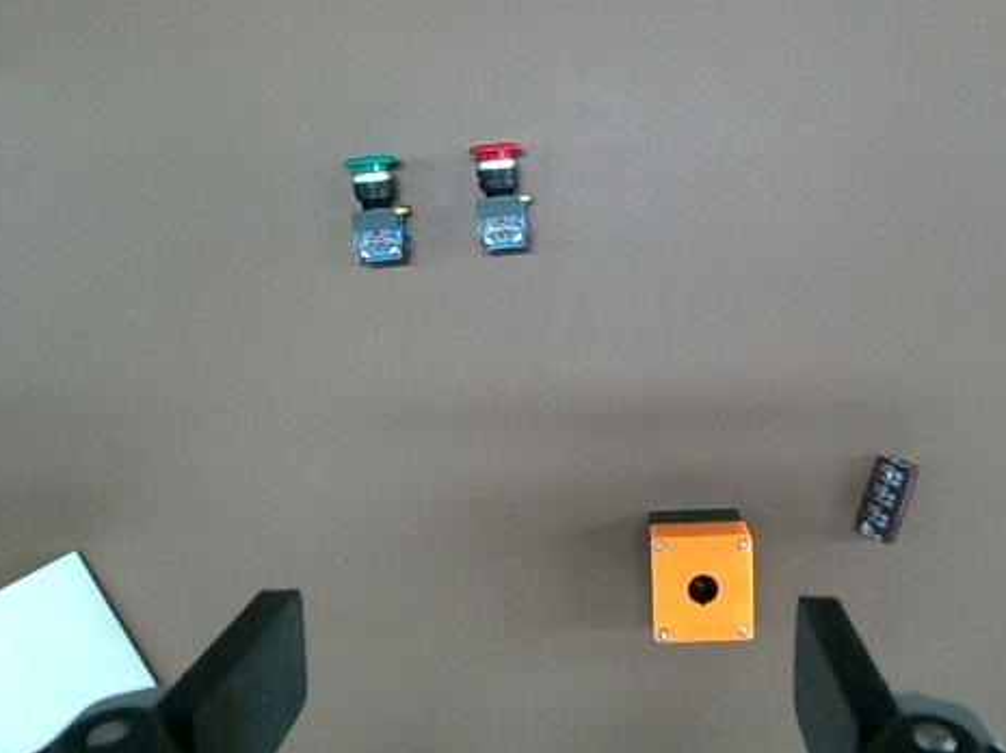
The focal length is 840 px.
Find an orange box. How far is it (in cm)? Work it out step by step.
Pixel: (702, 548)
Edges: (700, 511), (703, 641)
Size in the image = √((703 - 700)² + (641 - 511)²) = 130 px
Physical size ≈ 9.2 cm
Distance from the camera = focal length · physical size / size in the image = 840 · 9.2 / 130 = 59.4 cm
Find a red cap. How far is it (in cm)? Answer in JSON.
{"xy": [490, 152], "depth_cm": 60.8}
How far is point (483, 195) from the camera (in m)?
0.638
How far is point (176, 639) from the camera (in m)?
0.667
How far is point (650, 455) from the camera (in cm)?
65.3
